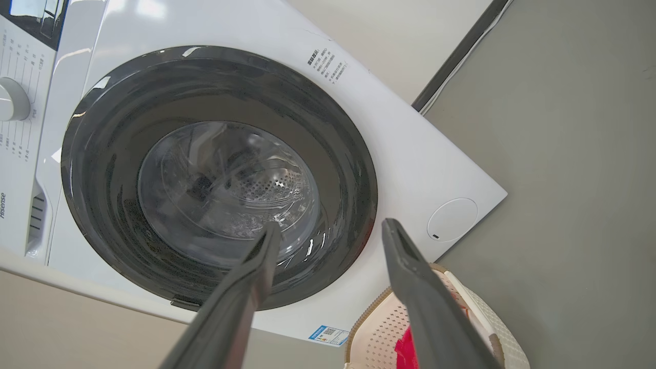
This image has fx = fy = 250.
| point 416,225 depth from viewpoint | 0.463 metres |
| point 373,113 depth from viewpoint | 0.351 metres |
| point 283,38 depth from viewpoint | 0.295 metres |
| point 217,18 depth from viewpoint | 0.280 metres |
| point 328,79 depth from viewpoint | 0.322 metres |
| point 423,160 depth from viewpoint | 0.397 metres |
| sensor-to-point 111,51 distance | 0.288 metres |
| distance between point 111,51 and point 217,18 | 0.136 metres |
